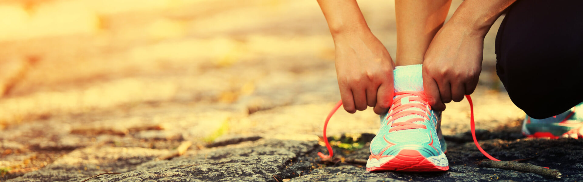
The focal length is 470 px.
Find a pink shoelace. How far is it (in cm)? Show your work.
Position in the image: (407, 125)
Endpoints: (325, 123), (473, 119)
Size in the image = sqrt((473 - 325)^2 + (123 - 119)^2) = 148 px
True size: about 19.8 cm
Distance from the camera = focal length * true size / size in the image = 470 * 19.8 / 148 = 62.9 cm
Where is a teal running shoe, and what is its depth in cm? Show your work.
Position in the image: (408, 137)
Endpoints: (401, 170), (418, 91)
Size in the image = sqrt((418 - 401)^2 + (170 - 91)^2) = 81 px
True size: about 10.4 cm
Distance from the camera = focal length * true size / size in the image = 470 * 10.4 / 81 = 60.3 cm
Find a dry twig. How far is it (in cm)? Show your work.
Position in the image: (520, 167)
Endpoints: (478, 161), (560, 174)
Size in the image = sqrt((560 - 478)^2 + (174 - 161)^2) = 83 px
True size: about 10.3 cm
Distance from the camera = focal length * true size / size in the image = 470 * 10.3 / 83 = 58.3 cm
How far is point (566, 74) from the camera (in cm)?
56.5
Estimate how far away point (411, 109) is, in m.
0.635
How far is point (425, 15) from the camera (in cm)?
67.8
